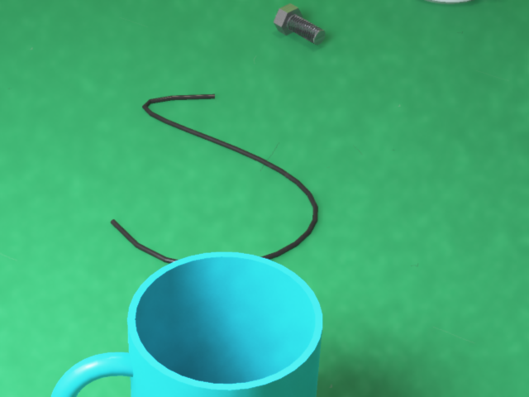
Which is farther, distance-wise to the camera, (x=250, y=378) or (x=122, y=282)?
(x=122, y=282)

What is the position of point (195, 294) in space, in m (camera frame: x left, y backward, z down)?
(0.031, -0.582, 0.043)

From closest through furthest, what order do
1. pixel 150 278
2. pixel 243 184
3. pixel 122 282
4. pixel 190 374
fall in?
pixel 150 278, pixel 190 374, pixel 122 282, pixel 243 184

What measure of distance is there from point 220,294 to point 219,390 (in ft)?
0.27

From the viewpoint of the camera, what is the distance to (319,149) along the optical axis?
2.656 feet

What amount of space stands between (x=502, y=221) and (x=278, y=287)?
0.23 metres

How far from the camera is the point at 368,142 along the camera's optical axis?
0.82 meters

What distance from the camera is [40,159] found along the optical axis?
791 millimetres

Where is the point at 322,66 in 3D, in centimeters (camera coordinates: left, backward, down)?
(-4.0, -88.3, -9.1)

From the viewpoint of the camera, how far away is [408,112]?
0.84 meters

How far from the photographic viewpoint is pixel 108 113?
831mm

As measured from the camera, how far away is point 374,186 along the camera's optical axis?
78.2cm

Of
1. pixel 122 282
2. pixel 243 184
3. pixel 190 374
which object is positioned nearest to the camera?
pixel 190 374

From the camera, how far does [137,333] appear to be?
55.4 cm

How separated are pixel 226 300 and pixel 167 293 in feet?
0.10

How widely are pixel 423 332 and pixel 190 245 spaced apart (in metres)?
0.14

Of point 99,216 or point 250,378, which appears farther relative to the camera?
point 99,216

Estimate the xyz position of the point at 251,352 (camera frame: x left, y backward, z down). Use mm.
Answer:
(6, -607, 73)

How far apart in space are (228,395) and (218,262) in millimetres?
79

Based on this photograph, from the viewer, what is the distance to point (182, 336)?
1.952 ft

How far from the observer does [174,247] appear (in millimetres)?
732

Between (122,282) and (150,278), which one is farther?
(122,282)

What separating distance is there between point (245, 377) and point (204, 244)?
133 millimetres
